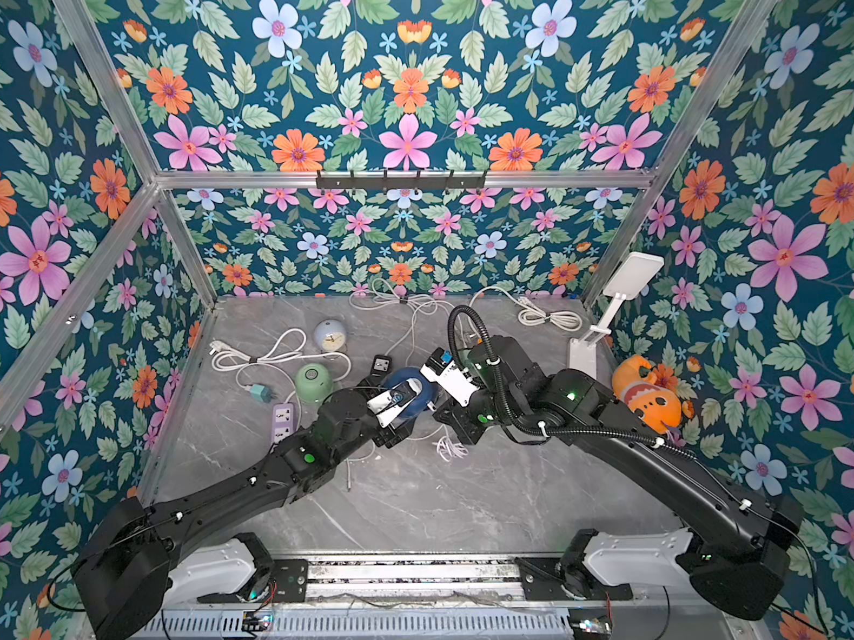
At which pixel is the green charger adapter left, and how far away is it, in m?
(262, 393), 0.976 m
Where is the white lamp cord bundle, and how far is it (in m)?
(533, 314), 1.173 m
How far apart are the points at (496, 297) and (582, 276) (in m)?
0.263
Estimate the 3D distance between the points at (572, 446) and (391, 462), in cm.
48.8
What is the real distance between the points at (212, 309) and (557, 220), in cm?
104.6
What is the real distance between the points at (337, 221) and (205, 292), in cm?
48.4
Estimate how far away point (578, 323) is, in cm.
111.4
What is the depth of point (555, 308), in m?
1.207
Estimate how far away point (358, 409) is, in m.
0.590
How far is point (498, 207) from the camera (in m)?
1.030
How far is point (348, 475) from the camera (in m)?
0.881
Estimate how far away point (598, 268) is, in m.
1.171
